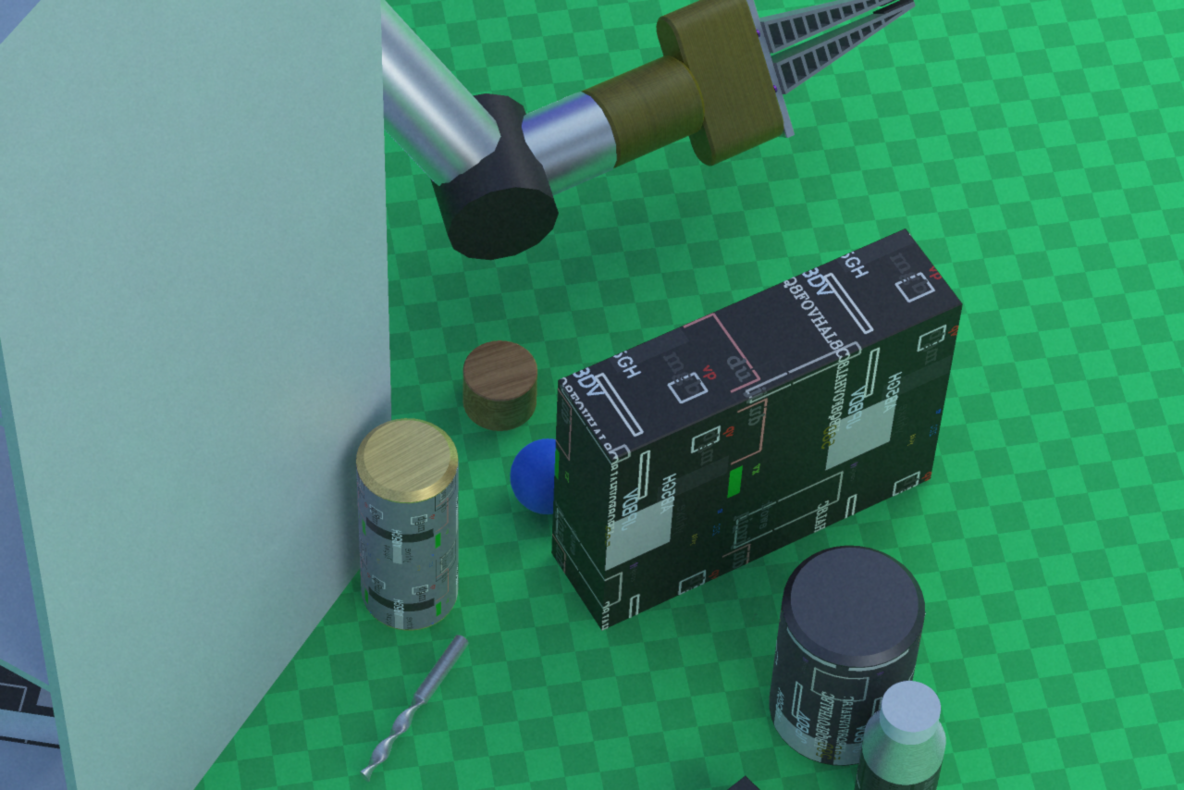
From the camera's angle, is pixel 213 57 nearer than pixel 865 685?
Yes

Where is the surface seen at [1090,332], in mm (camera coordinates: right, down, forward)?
(289, -36, 2171)

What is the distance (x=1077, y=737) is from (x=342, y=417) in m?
0.435

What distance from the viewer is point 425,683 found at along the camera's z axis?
2.013 meters

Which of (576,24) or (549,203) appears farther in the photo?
(576,24)

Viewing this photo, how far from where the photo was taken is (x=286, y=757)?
6.541ft

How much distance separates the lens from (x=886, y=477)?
2079 mm

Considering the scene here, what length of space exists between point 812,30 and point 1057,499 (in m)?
0.309

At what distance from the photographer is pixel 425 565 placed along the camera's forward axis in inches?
78.21

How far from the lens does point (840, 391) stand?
1977 mm

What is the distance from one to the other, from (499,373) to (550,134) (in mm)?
137

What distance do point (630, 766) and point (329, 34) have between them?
495 mm

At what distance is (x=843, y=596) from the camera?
1932mm

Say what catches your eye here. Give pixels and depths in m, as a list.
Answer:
- can (842, 648): 1.914 m

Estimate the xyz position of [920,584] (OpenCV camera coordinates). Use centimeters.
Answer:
(18.2, 10.4, 206.8)

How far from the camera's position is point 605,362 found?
6.375ft

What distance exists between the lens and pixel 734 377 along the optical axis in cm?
194.0

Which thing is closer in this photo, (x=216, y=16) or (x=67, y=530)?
(x=216, y=16)
